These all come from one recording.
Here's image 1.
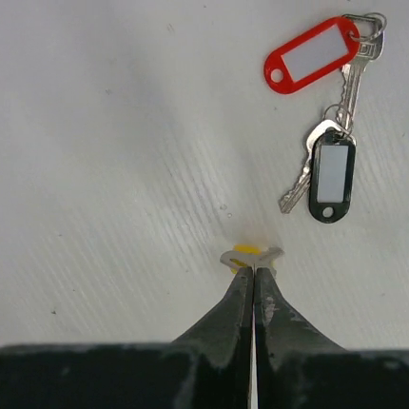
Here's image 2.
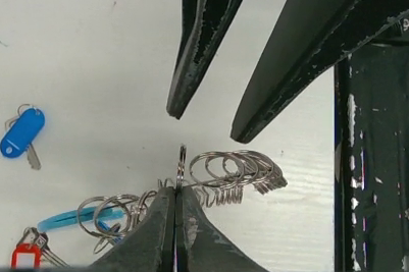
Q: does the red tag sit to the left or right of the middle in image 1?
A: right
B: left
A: A
